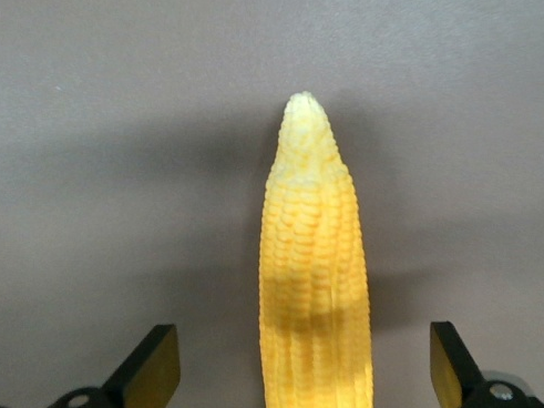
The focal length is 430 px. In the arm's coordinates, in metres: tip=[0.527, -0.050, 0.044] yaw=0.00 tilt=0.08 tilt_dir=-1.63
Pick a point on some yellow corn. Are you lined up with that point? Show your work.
Yellow corn: at (315, 326)
Where the gripper would land: (306, 326)
Gap right in the picture ≈ 0.004 m
Gap up in the picture ≈ 0.000 m
Picture right, in the arm's axes = (cos(yaw), sin(yaw)) = (cos(0.00), sin(0.00)) = (1.000, 0.000)
Picture up, in the arm's axes = (-sin(yaw), cos(yaw)) = (0.000, 1.000)
Move = gap right × picture right + gap up × picture up = 0.004 × (1.000, 0.000) + 0.000 × (0.000, 1.000) = (0.004, 0.000) m
Target = tip + move = (0.527, -0.050) + (0.004, 0.000) = (0.531, -0.050) m
Distance to move = √(0.004² + 0.000²) = 0.004 m
Lined up (within 0.02 m)? 0.004 < 0.02, so yes
